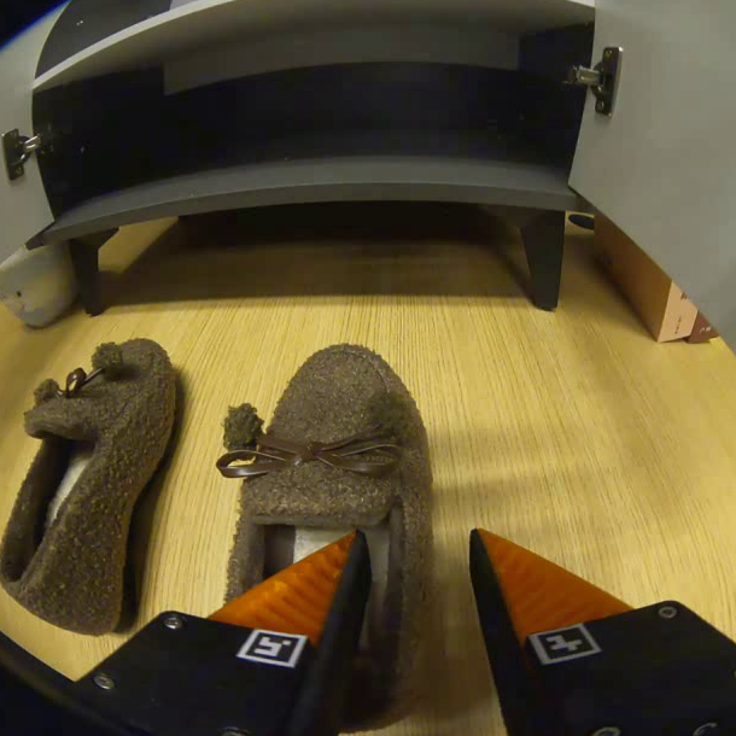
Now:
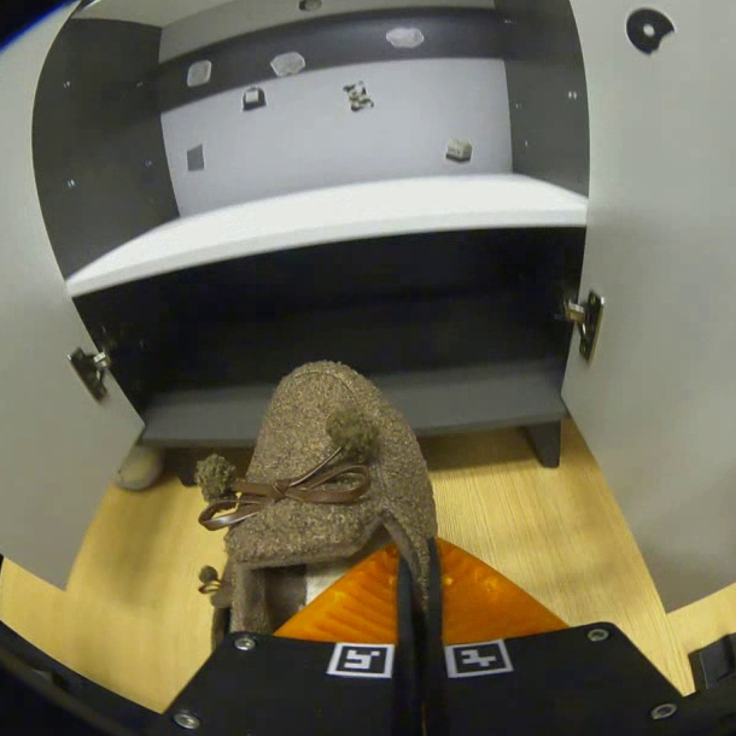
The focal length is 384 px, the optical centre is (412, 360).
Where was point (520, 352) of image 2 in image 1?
[516, 156]
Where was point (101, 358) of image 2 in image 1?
[33, 141]
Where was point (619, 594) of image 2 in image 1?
[648, 495]
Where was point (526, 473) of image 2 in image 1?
[514, 312]
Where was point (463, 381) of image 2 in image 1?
[441, 161]
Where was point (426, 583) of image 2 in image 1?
on the gripper
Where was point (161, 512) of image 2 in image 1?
[54, 348]
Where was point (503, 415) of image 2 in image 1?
[492, 185]
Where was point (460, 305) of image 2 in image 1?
[448, 128]
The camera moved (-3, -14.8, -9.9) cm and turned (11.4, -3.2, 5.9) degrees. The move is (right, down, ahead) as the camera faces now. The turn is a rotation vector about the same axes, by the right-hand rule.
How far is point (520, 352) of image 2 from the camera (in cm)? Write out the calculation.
Same point in image 1: (516, 156)
Lens distortion: too large to triangulate
Estimated depth ≈ 42.5 cm
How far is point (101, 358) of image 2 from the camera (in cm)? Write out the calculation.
Same point in image 1: (33, 141)
Lens distortion: too large to triangulate
Estimated depth ≈ 29.7 cm
